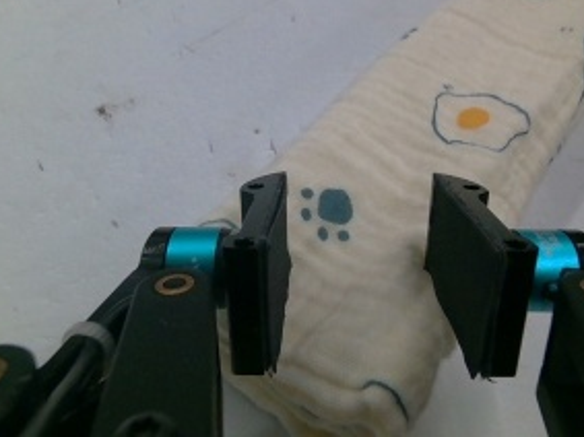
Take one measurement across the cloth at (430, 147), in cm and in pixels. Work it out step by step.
True size ≈ 6.5 cm
Edge pixels: (344, 95), (522, 203)
Apparent size = √((522 - 344)² + (203 - 95)²) = 208 px
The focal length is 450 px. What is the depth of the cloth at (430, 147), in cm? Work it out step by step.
Depth = focal length × true size / apparent size = 450 × 6.5 / 208 = 14.1 cm
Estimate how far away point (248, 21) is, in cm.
18.6
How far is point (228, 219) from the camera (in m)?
0.12
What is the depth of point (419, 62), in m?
0.17
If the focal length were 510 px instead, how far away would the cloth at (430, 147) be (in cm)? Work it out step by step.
Depth = focal length × true size / apparent size = 510 × 6.5 / 208 = 15.9 cm
